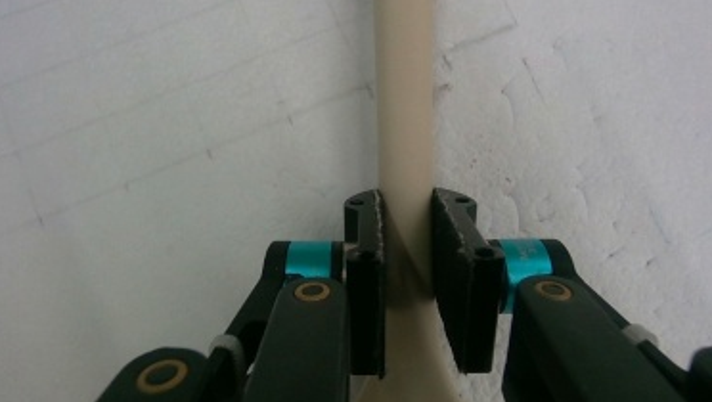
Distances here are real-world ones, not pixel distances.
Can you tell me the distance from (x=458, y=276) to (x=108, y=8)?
0.12m

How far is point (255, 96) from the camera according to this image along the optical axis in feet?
0.38

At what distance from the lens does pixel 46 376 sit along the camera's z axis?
0.344 feet

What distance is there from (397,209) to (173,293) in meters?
0.06

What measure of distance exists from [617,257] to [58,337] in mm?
147

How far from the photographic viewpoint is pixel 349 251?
0.238 feet

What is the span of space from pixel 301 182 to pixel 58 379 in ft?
0.26

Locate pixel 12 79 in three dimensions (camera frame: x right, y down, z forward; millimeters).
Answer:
(-95, -34, 117)

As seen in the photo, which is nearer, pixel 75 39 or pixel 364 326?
pixel 364 326

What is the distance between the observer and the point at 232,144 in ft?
0.37

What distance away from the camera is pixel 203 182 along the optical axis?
4.41 inches

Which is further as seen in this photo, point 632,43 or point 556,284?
point 632,43

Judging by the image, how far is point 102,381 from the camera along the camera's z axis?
0.10 metres

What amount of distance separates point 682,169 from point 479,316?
8.5cm

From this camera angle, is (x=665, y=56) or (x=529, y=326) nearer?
(x=529, y=326)

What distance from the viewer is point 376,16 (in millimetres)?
110

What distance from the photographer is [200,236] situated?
110mm

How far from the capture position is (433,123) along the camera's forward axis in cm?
10.7

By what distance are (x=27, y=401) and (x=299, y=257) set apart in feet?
0.28

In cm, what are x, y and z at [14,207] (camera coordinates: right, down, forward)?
(-9.1, 0.2, 11.2)

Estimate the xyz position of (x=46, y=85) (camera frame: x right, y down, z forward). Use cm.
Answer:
(-8.6, -3.2, 11.7)
